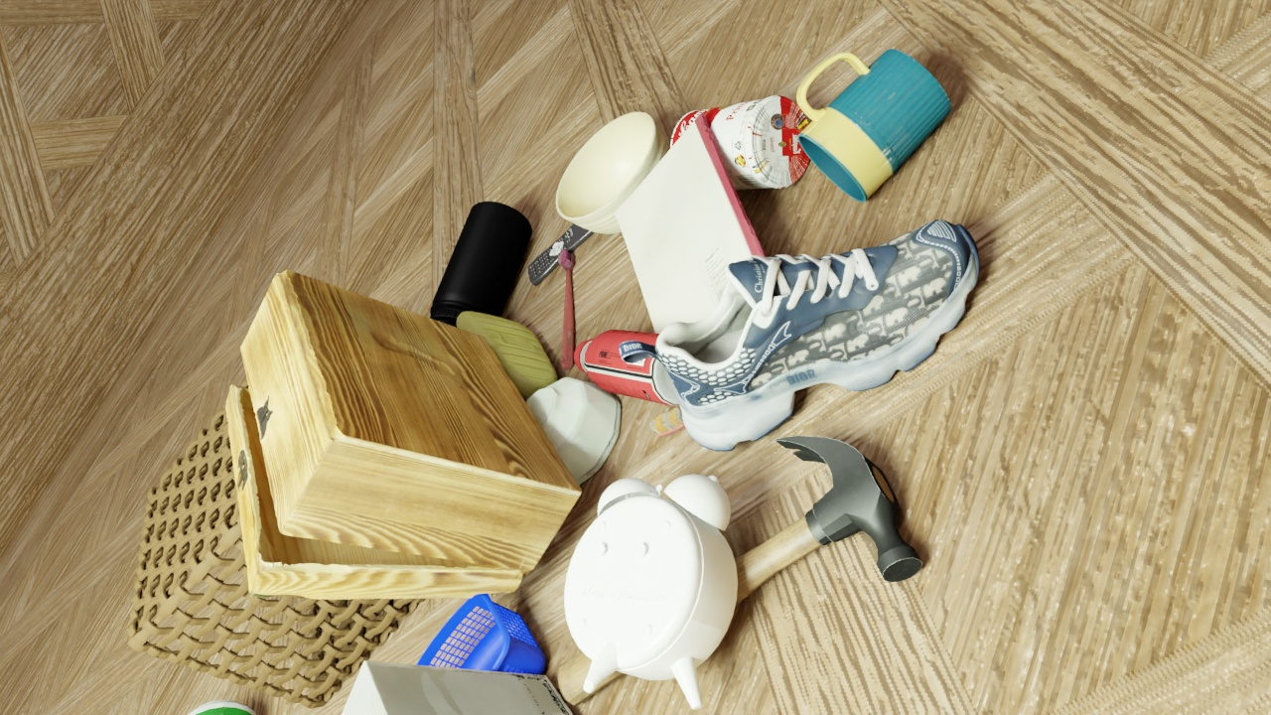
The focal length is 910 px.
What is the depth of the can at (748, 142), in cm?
91.6
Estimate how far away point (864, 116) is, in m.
0.75
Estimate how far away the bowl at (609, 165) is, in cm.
104.8
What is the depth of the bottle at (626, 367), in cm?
86.6
